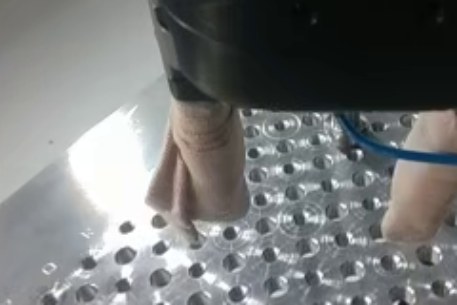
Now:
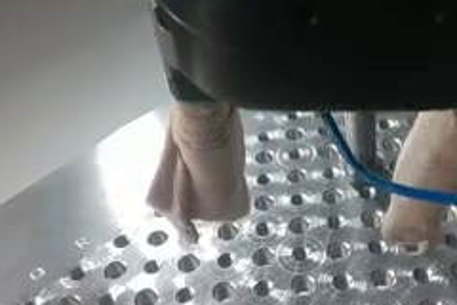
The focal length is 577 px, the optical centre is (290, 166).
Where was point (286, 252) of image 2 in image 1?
[287, 219]
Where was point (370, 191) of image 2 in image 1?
[357, 153]
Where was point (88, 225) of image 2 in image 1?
[89, 217]
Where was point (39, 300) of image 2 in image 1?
[55, 292]
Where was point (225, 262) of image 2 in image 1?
[230, 234]
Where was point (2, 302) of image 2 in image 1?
[20, 298]
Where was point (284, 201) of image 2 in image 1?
[277, 171]
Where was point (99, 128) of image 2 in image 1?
[54, 120]
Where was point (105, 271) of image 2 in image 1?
[116, 258]
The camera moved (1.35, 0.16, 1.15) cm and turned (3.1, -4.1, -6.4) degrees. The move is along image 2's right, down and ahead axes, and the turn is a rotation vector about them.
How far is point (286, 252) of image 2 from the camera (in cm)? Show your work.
Same point in image 1: (287, 219)
Lens distortion: small
Corrected for the turn = (287, 219) rotated by (-3.1, 4.1, 6.4) degrees = (321, 252)
Disparity in x = 321 - 286 = 35 px
Pixels from centre = 321 - 290 = 31 px
Depth = (focal length · move right - pixels from centre · move ahead) / disparity = (577 · 1.35 - 31 · 1.15) / 35 = (778.95 - 35.65) / 35 = 743.3 / 35 = 21.2 cm
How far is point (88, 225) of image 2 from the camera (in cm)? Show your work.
Same point in image 1: (89, 217)
Lens distortion: small
Corrected for the turn = (89, 217) rotated by (-3.1, 4.1, 6.4) degrees = (127, 227)
Disparity in x = 127 - 88 = 39 px
Pixels from centre = 127 - 290 = -163 px
Depth = (focal length · move right - pixels from centre · move ahead) / disparity = (577 · 1.35 - (-163) · 1.15) / 39 = (778.95 - (-187.45)) / 39 = 966.4 / 39 = 24.8 cm
